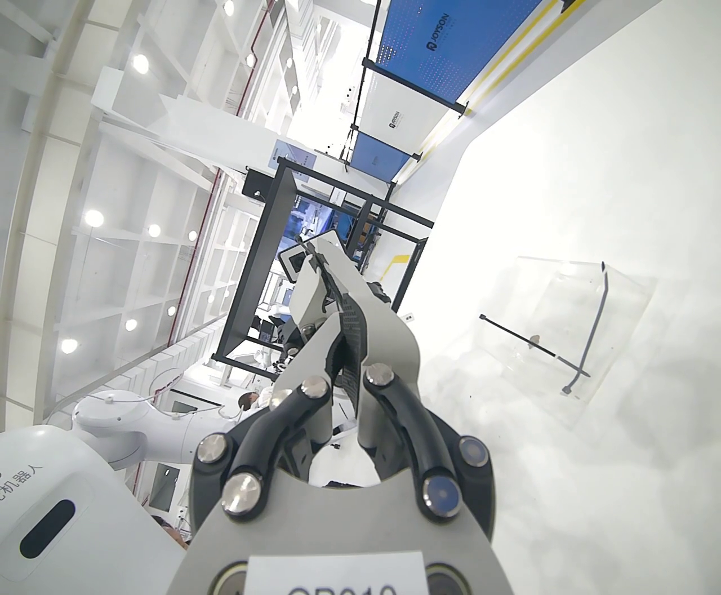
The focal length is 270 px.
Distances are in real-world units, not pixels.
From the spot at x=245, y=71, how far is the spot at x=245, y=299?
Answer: 5175 mm.
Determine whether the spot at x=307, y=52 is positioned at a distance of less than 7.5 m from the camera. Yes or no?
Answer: Yes.
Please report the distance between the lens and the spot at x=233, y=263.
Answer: 5620 mm.
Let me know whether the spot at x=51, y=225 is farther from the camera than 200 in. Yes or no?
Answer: No.
